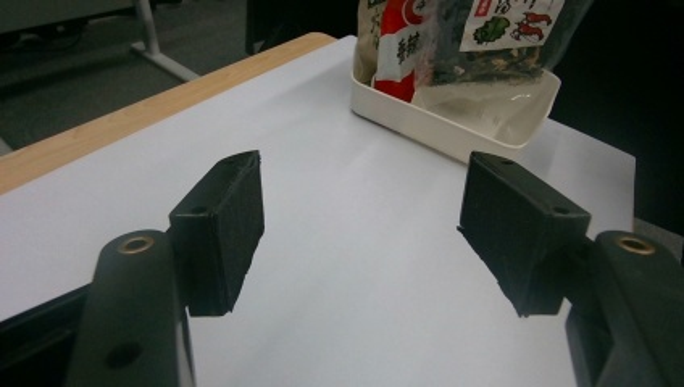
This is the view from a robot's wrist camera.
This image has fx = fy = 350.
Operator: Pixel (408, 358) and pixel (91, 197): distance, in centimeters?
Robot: 30 centimeters
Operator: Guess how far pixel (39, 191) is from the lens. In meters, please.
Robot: 0.31 meters
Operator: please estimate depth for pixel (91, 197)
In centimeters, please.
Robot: 31 centimeters
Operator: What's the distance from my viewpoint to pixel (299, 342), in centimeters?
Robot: 25 centimeters
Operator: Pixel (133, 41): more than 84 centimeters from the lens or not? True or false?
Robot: true
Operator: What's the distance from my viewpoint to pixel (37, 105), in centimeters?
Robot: 137 centimeters
